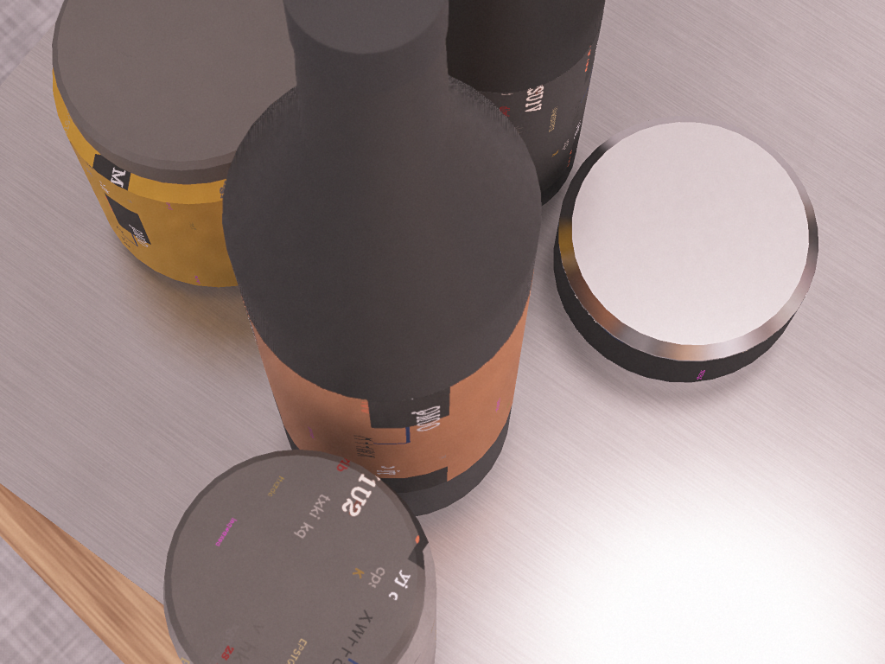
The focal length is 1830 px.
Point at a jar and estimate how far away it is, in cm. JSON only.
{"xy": [168, 115], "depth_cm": 53.0}
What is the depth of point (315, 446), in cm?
53.6
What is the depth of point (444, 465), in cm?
54.2
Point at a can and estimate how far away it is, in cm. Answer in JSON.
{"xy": [684, 248], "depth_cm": 59.3}
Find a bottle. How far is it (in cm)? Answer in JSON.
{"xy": [385, 249], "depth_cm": 39.5}
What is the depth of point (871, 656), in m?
0.59
